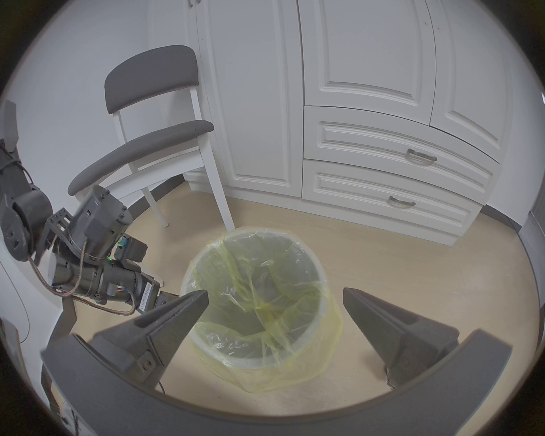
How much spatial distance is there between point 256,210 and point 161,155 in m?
0.520

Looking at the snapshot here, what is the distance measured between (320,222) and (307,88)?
1.677 feet

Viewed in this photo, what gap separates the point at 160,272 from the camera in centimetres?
48.3

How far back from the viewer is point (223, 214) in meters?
0.398

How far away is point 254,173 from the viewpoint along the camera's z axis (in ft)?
2.151

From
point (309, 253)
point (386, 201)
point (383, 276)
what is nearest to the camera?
point (309, 253)

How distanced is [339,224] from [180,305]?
65.0 cm

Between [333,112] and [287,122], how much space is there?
156 mm

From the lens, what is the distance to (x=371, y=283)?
1.316 feet

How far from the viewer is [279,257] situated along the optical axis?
11.59 inches

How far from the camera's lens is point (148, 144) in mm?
206

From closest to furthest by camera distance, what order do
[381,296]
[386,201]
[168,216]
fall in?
[381,296] → [386,201] → [168,216]

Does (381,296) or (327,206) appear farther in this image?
(327,206)

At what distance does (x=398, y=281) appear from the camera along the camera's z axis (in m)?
0.383

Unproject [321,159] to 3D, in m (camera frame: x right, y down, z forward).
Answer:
(0.174, -0.209, 0.490)

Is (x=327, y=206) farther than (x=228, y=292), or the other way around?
(x=327, y=206)

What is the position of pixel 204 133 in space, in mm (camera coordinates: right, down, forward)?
(-138, -174, 260)

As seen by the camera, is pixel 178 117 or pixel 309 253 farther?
pixel 178 117

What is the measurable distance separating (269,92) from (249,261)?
524mm

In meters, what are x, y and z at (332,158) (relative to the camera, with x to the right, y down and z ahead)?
(0.210, -0.207, 0.469)

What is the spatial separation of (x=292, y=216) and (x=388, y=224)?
43.2 centimetres

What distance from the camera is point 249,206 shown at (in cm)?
76.6

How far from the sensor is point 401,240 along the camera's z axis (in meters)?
0.505
